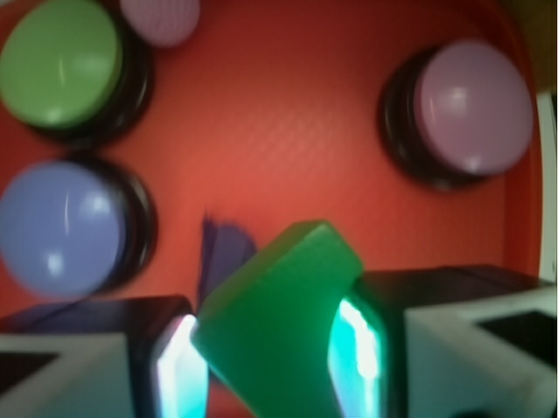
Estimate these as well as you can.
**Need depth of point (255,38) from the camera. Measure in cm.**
16.6

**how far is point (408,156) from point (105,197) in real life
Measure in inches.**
6.3

